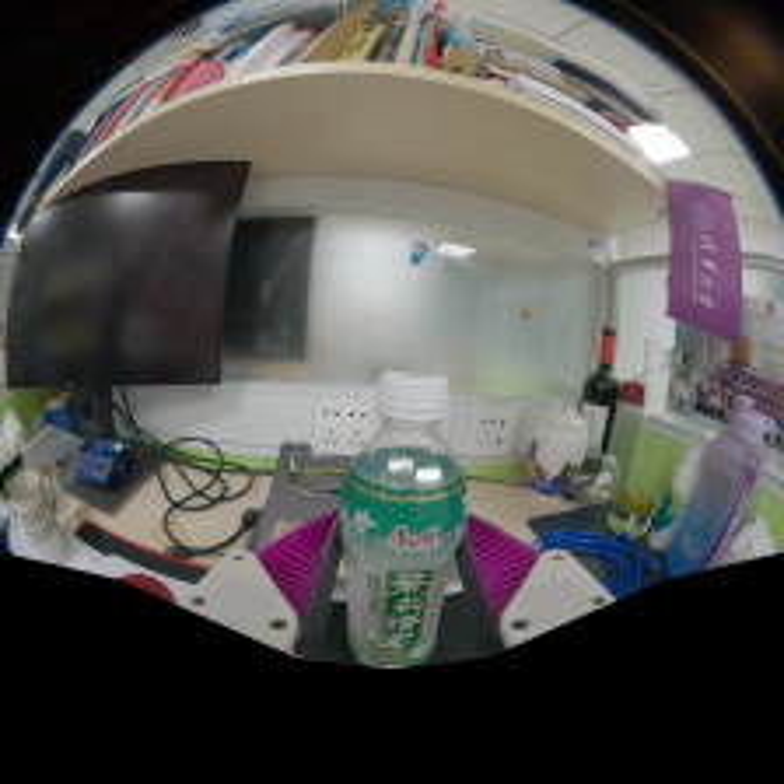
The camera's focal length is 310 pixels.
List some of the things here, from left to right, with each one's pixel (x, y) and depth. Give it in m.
- black cable: [215, 491], 0.365 m
- white teapot: [558, 446], 0.382 m
- wine bottle: [600, 390], 0.419 m
- clear bottle with red cap: [631, 509], 0.303 m

